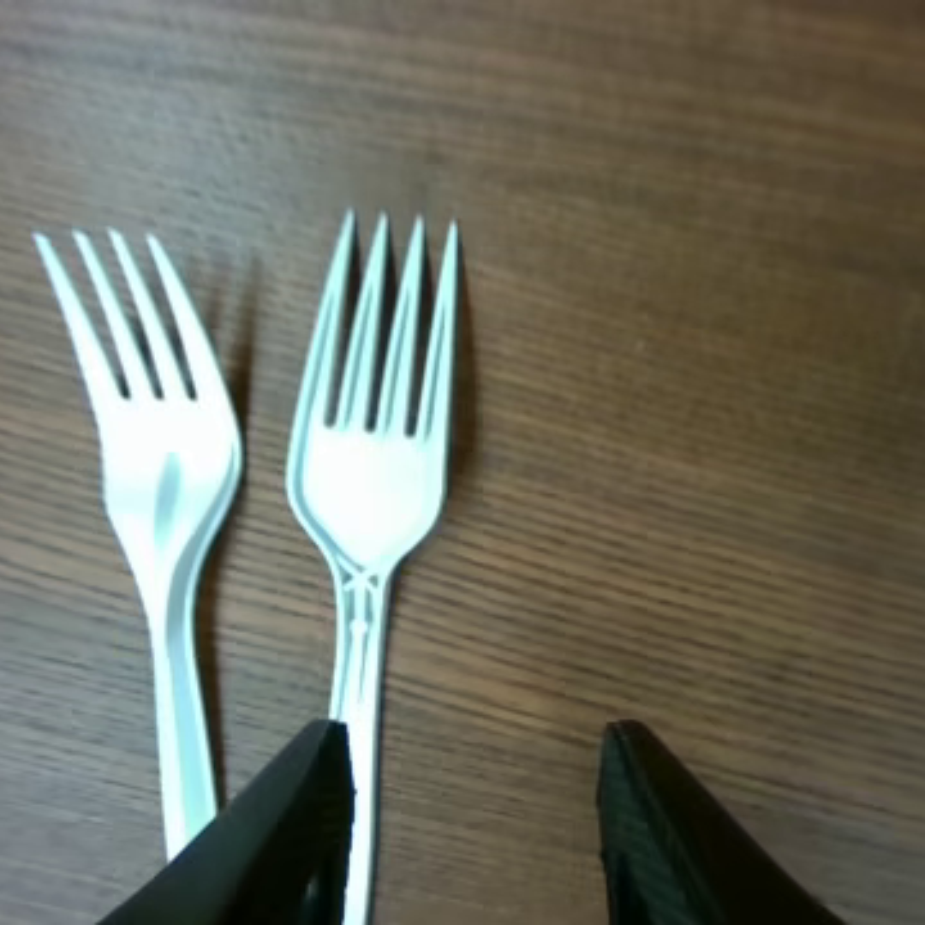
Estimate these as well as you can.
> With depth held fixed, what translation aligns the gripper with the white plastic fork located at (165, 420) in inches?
2.3 inches left, then 0.5 inches up
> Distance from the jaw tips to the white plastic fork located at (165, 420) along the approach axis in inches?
2.8 inches
